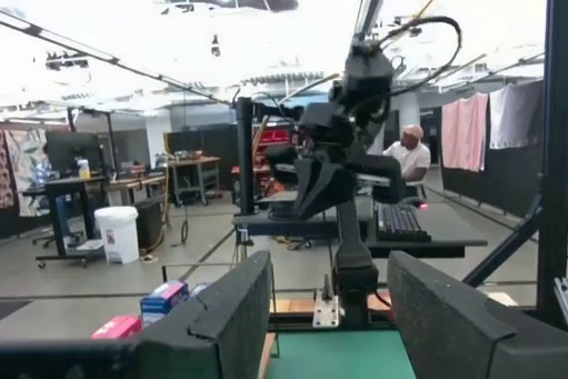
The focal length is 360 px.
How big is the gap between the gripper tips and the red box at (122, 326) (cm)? 43.2
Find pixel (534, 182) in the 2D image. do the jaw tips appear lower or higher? lower
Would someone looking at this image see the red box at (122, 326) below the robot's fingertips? yes
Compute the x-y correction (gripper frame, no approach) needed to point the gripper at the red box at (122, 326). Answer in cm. 23.1 to the left and 24.3 down
